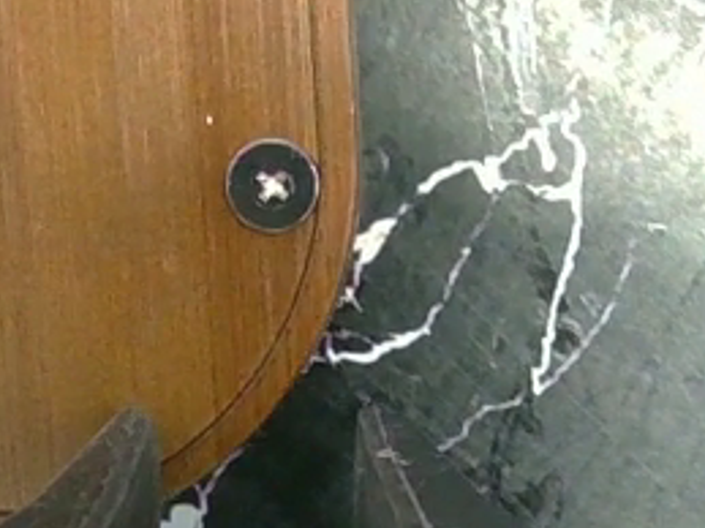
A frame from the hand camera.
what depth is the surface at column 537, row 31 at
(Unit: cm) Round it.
17 centimeters
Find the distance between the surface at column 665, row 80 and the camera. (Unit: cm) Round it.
17 centimeters
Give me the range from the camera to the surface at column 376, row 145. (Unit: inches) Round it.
7 inches
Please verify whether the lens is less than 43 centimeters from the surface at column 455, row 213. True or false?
true
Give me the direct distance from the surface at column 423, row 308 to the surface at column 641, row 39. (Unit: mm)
49 millimeters
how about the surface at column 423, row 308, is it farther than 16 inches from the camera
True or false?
false
